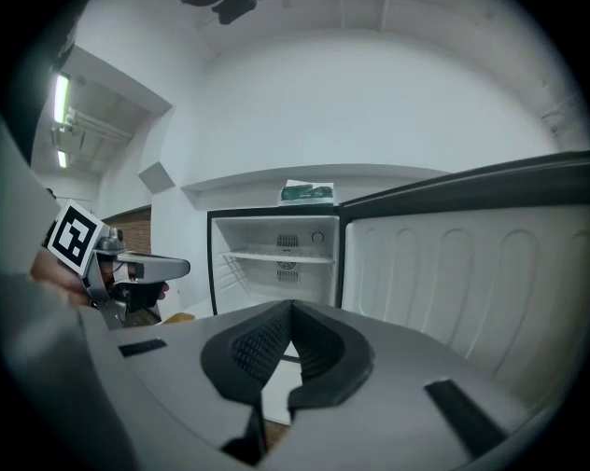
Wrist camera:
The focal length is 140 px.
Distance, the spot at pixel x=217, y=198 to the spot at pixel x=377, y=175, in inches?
39.0
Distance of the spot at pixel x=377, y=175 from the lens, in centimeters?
61.7
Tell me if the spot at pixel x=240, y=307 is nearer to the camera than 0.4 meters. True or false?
false
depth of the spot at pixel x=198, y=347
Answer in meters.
0.043
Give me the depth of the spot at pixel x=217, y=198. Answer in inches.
34.7
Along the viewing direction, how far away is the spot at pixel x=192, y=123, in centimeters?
75.1
